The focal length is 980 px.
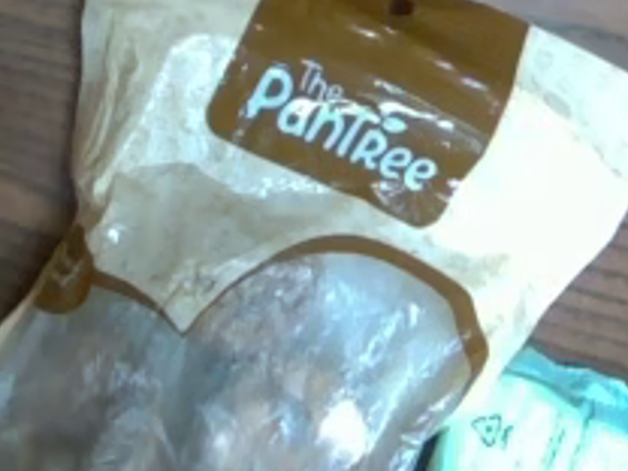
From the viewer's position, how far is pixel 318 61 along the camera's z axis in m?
0.248

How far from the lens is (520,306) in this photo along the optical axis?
276 mm

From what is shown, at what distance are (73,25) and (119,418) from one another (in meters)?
0.107

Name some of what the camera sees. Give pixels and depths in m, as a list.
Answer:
- pouch (273, 324): 0.248 m

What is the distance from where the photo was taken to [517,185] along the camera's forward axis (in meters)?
0.265

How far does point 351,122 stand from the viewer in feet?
0.824

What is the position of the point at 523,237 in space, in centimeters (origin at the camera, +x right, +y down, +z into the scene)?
(5.5, 0.0, 27.1)

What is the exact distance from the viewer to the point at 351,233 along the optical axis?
25.5 cm

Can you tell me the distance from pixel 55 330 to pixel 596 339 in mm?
161

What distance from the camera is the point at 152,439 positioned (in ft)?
0.799

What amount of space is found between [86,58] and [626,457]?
0.185 m

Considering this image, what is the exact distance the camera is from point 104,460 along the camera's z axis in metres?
0.243

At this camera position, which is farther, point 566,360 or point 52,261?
point 566,360

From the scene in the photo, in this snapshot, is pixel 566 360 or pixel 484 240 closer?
pixel 484 240

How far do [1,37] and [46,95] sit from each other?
0.020 metres

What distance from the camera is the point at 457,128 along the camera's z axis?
25.7cm

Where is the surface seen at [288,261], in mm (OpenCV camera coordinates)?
(-7, 6, 249)

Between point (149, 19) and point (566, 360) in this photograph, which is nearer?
point (149, 19)
